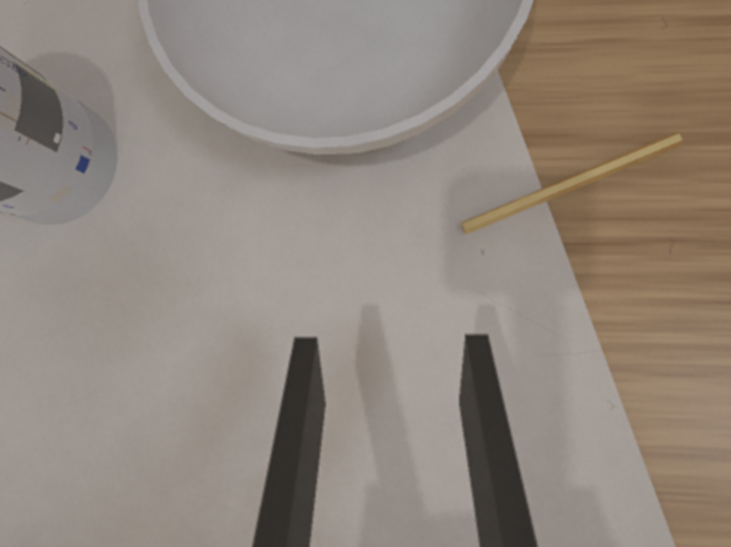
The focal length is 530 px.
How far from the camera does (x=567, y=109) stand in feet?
0.64

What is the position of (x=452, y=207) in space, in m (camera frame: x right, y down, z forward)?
(0.032, -0.024, 0.192)

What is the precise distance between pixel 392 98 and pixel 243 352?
0.11 metres

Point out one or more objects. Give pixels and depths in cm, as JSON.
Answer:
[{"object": "bowl", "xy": [334, 26], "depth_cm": 20.5}, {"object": "bottle", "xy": [8, 130], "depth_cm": 16.5}]

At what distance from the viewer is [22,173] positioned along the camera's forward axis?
0.581 feet

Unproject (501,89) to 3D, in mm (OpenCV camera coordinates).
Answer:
(51, -69, 196)

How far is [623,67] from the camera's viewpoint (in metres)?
0.19

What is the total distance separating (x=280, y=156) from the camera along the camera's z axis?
0.20 m

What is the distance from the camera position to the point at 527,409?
17.7 cm

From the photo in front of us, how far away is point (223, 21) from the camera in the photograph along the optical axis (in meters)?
0.20

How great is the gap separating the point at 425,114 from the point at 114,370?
5.75 inches

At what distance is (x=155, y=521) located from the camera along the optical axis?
0.19 meters

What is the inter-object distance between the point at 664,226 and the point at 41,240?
23.4 centimetres

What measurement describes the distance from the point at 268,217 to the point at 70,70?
0.11m

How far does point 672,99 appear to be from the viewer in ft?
0.62
